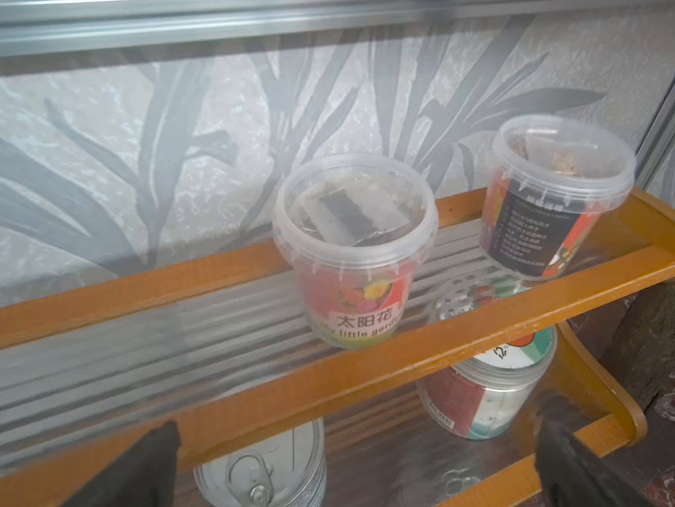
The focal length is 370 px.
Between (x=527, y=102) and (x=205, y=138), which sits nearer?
(x=205, y=138)

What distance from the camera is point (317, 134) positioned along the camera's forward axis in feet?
1.328

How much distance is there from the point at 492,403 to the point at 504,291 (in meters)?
0.088

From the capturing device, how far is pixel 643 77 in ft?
1.750

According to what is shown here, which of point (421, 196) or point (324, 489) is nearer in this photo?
point (421, 196)

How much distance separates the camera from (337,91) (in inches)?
15.06

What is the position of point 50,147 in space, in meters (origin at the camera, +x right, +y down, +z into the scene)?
(-0.245, -0.085, 0.323)

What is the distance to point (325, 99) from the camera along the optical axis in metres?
0.384

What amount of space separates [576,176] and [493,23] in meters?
0.319

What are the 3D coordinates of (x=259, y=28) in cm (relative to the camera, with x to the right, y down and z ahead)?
(-6.0, -16.6, 28.5)

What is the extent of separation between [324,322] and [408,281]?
0.043 metres

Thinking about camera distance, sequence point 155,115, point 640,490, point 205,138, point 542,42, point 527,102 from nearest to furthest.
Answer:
point 155,115 < point 205,138 < point 640,490 < point 542,42 < point 527,102

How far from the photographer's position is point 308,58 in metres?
0.353

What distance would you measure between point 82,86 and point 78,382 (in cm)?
24.3

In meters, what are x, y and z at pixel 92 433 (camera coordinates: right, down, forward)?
(-0.097, 0.066, 0.153)

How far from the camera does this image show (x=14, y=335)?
187mm

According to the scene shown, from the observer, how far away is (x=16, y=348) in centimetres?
18.5

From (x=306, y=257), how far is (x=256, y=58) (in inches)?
10.56

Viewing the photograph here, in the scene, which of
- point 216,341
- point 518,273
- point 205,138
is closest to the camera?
point 216,341

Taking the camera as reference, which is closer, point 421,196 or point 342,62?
point 421,196

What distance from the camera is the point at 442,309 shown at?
192 mm

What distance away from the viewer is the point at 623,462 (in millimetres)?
406

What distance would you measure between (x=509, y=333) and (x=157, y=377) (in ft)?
0.548
